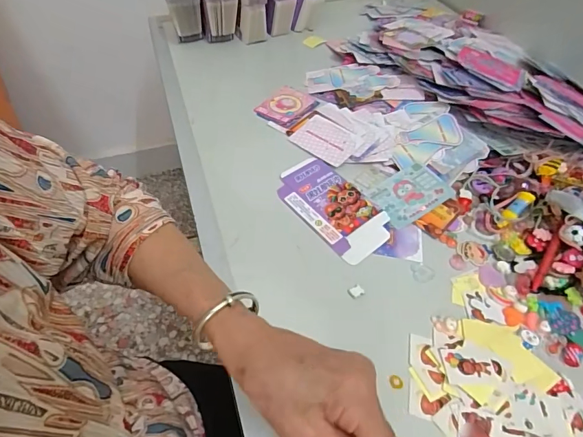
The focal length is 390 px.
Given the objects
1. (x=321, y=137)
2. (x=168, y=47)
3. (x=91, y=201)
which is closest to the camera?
(x=91, y=201)

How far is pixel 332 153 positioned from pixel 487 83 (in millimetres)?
244

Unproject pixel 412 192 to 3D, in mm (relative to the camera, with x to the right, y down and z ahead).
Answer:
(147, -34, 498)

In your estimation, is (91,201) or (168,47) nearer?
(91,201)

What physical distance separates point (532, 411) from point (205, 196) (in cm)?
37.8

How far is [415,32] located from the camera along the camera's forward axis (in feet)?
2.358

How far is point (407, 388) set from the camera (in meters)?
0.367

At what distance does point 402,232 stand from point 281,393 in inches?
11.10

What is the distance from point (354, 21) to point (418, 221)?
561 millimetres

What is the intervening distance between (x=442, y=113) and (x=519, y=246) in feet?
0.663

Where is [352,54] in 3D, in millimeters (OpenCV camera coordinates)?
(104, -286, 676)

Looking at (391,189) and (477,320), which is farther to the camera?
(391,189)

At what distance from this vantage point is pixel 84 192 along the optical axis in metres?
0.282

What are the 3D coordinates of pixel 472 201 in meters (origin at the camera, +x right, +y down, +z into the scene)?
(0.219, -0.023, 0.502)

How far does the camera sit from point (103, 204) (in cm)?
30.0

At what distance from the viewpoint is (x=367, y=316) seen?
40.4cm

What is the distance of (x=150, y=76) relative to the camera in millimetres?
1259

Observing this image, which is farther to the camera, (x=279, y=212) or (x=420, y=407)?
(x=279, y=212)

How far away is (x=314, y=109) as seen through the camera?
59.8 centimetres

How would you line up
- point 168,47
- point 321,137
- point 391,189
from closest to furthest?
1. point 391,189
2. point 321,137
3. point 168,47

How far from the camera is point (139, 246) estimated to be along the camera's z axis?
1.003 ft

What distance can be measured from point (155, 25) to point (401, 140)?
1.770ft

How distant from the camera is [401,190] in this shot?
50.0 centimetres
